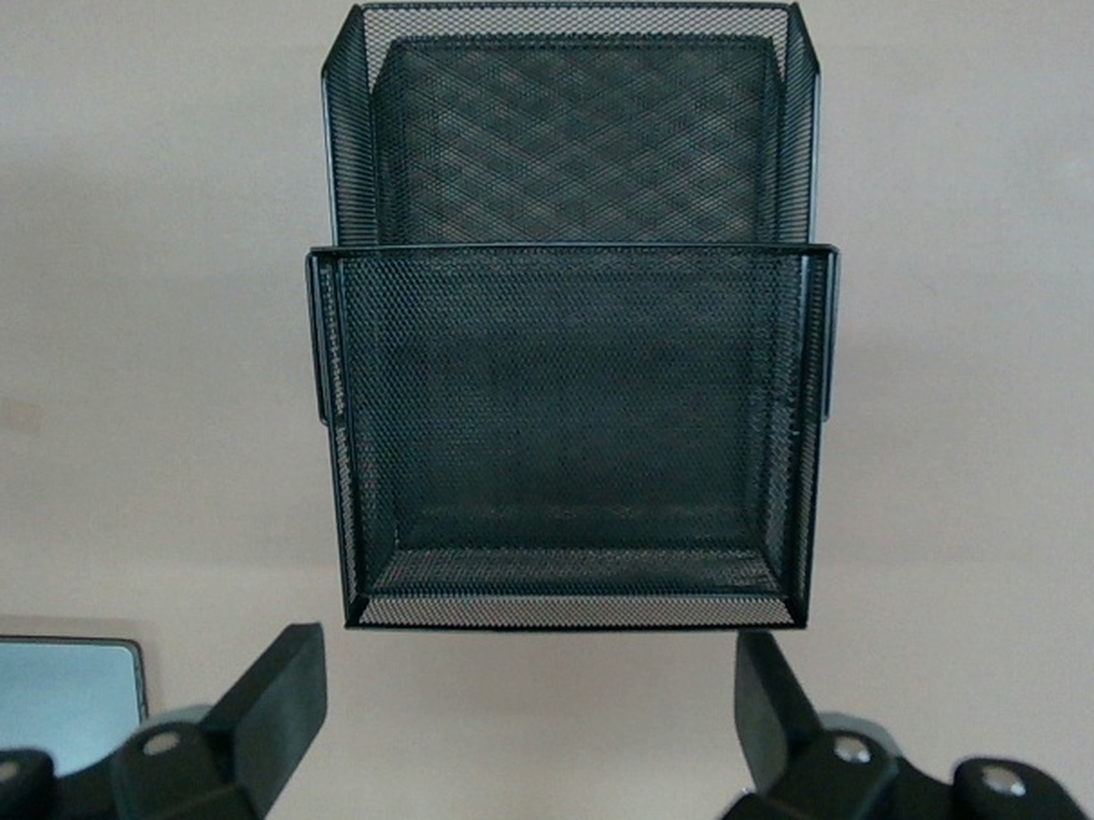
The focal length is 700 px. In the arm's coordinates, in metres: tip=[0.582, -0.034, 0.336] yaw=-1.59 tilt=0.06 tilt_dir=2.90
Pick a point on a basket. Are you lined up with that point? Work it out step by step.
Basket: at (571, 291)
Spot straight below the gripper: (568, 393)
Gap right in the picture ≈ 0.004 m
Gap up in the picture ≈ 0.071 m
Picture right, in the arm's axes = (cos(yaw), sin(yaw)) = (cos(-1.59), sin(-1.59)) = (-0.019, -1.000)
Picture up, in the arm's axes = (-sin(yaw), cos(yaw)) = (1.000, -0.019)
Move = gap right * picture right + gap up * picture up = 0.004 * (-0.019, -1.000) + 0.071 * (1.000, -0.019) = (0.071, -0.005) m
New position = tip + move = (0.582, -0.034) + (0.071, -0.005) = (0.653, -0.039) m
Distance to move = sqrt(0.071^2 + (-0.005)^2) = 0.071 m
Lined up (within 0.02 m)? 0.071 >= 0.02, so no
